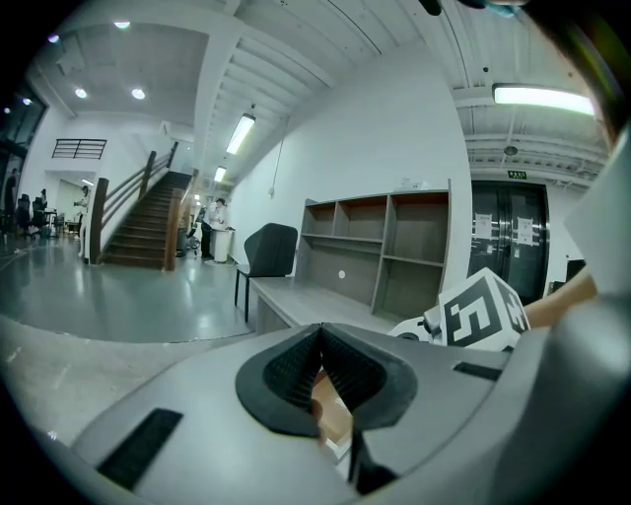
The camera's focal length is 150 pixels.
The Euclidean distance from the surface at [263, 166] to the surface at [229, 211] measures 2.76 metres.
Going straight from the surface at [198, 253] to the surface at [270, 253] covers 3.65 metres.
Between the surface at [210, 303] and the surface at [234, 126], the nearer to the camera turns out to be the surface at [210, 303].
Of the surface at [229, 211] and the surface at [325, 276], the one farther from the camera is the surface at [229, 211].
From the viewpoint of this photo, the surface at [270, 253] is 1.07 metres away.
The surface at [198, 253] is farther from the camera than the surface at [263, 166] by 1.15 metres.
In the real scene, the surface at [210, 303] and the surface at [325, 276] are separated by 1.19 metres, point to point.
